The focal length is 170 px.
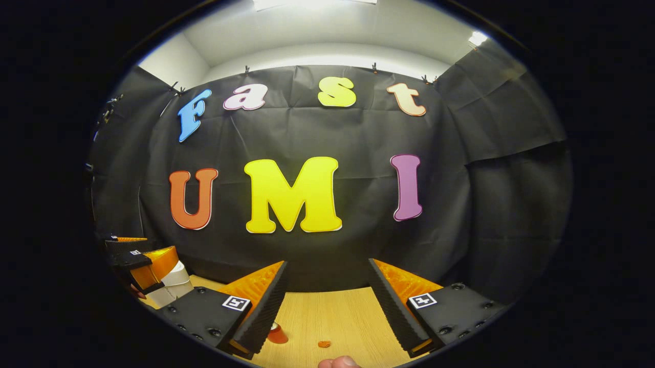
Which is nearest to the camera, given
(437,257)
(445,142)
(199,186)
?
(199,186)

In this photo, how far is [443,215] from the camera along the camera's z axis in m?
0.619

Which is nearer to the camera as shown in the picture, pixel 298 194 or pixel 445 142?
pixel 298 194

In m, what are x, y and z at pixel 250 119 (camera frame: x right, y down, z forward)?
(-0.334, -0.342, 0.592)

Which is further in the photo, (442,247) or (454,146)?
(454,146)

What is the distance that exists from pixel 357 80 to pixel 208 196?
99.7cm

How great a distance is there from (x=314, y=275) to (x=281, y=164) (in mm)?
507

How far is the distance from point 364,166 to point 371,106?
1.296 feet

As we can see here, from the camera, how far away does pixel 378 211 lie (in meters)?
0.588

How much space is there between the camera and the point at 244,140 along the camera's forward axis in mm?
579

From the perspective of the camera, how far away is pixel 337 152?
0.615 m

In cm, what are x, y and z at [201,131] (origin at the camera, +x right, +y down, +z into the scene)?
(-57.4, -29.7, 53.2)

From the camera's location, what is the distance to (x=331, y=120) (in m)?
0.649

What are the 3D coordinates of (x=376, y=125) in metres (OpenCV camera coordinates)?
(0.225, -0.328, 0.677)

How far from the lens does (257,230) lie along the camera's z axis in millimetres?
537

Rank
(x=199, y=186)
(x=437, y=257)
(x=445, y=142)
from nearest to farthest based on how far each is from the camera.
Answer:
(x=199, y=186) → (x=437, y=257) → (x=445, y=142)

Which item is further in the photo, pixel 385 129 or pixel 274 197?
pixel 385 129

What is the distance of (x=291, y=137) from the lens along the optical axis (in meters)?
0.605

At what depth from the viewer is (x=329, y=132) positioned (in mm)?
632

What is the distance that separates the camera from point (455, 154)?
2.251 ft

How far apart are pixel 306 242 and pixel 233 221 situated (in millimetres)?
291

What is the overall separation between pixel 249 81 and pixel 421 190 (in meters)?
1.053

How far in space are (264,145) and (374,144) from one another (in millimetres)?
447
